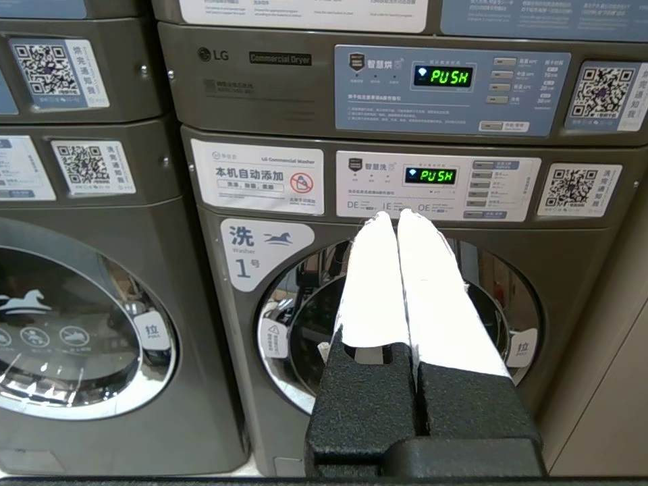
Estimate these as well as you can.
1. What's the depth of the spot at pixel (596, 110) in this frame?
52.5 centimeters.
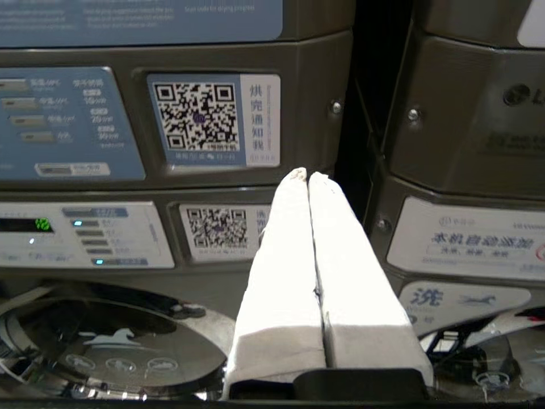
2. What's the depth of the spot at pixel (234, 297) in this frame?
48.2 centimeters.
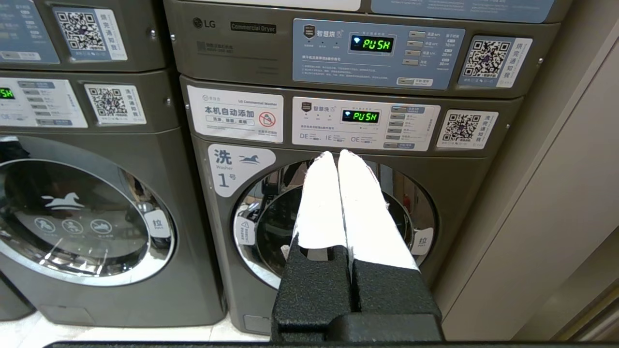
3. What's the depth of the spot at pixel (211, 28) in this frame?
52.0 centimeters.
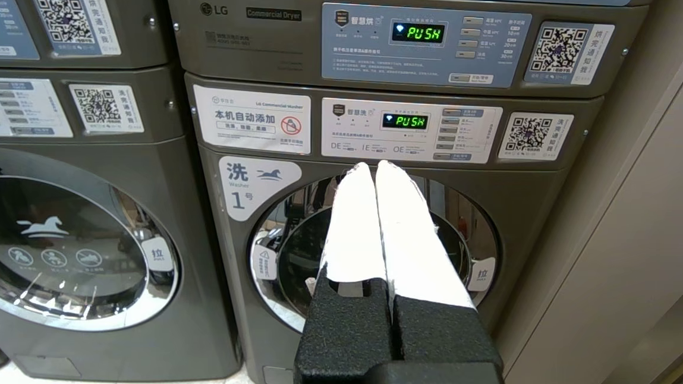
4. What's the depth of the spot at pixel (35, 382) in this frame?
117.9 centimeters.
